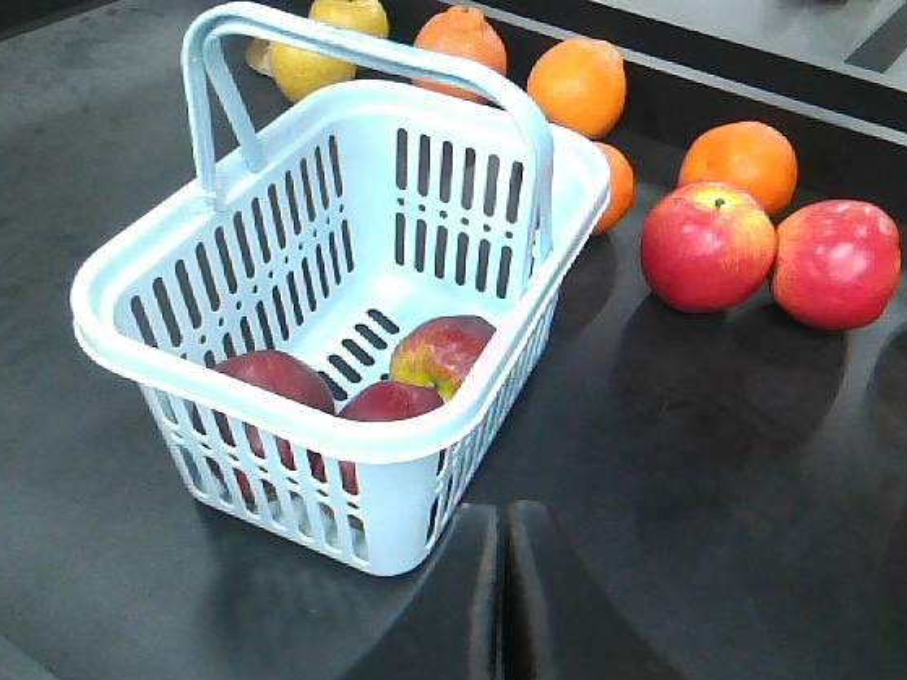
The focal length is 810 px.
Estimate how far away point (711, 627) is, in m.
0.411
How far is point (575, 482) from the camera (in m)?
0.471
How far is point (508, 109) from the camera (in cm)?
34.6
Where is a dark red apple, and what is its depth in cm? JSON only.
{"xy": [838, 258], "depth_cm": 52.5}
